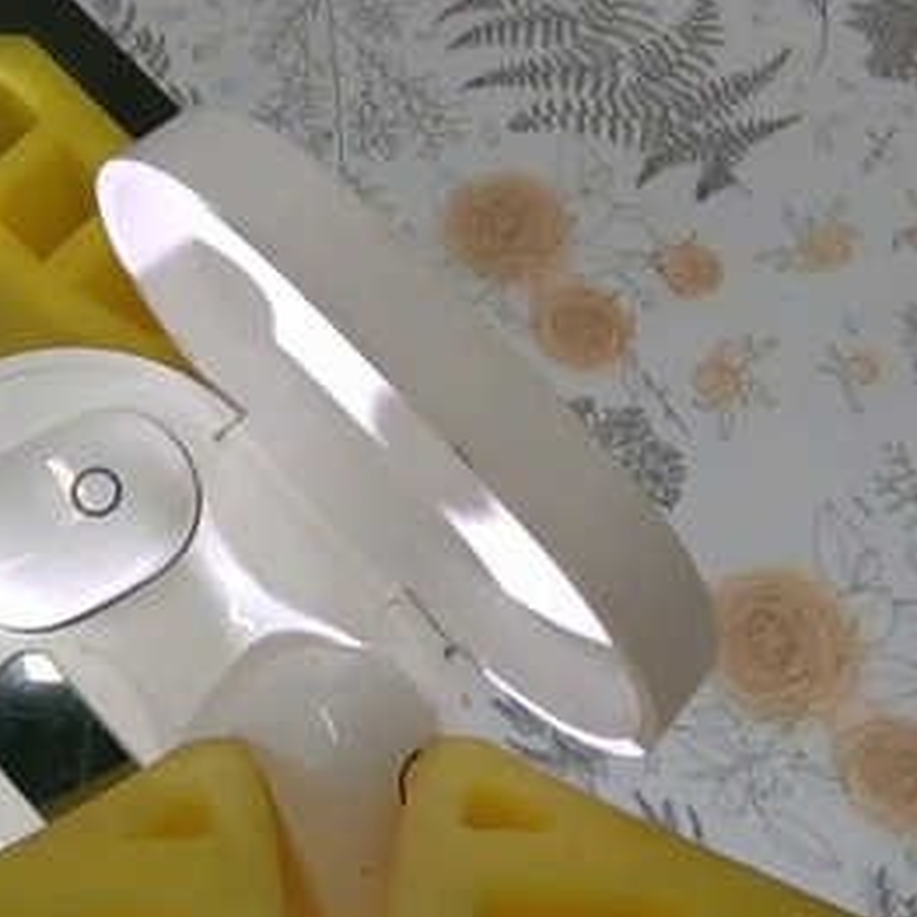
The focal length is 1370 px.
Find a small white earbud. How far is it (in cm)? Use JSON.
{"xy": [82, 512], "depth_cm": 11.1}
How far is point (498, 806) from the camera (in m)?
0.08
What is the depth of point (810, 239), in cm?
42.2
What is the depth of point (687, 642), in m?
0.09
